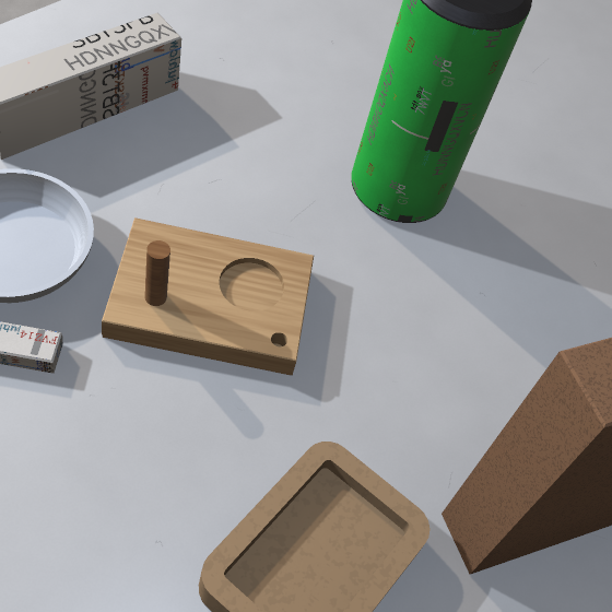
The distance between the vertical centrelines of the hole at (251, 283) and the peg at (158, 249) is 2 inches.
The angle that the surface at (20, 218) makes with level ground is 0°.
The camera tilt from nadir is 36°.
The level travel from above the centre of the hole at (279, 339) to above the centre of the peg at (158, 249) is 2 inches.
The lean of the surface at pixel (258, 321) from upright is 90°.
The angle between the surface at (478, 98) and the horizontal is 90°.
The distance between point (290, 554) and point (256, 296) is 5 inches.
